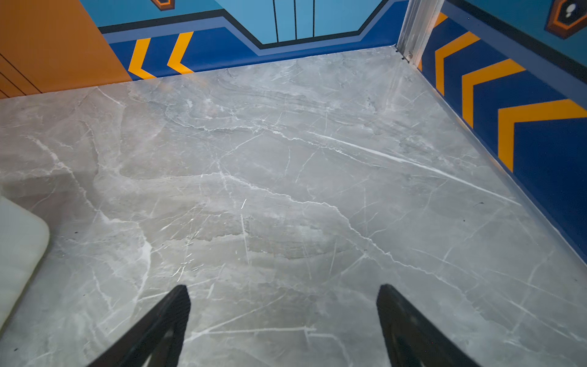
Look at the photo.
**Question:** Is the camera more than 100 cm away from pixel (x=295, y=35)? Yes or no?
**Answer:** No

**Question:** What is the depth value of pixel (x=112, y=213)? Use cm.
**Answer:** 23.5

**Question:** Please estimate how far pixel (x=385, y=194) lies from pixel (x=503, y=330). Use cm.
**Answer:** 12.3

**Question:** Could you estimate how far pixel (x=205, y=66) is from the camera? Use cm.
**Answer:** 43.0

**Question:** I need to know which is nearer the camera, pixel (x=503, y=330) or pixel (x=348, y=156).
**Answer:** pixel (x=503, y=330)

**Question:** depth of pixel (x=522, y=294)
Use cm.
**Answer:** 16.0

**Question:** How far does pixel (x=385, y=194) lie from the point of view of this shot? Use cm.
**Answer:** 21.9

